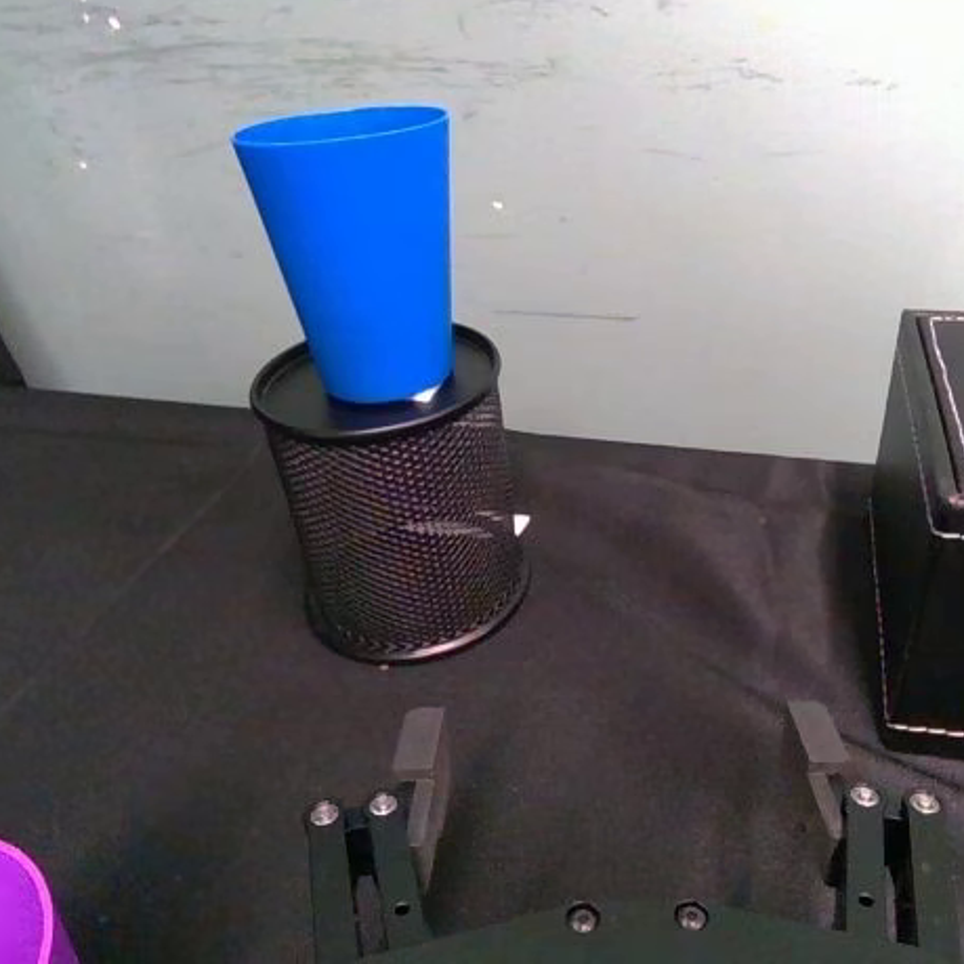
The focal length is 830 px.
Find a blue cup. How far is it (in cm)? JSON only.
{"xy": [349, 185], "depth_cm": 22.2}
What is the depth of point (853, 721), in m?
0.26
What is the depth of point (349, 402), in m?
0.27
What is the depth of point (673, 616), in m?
0.31
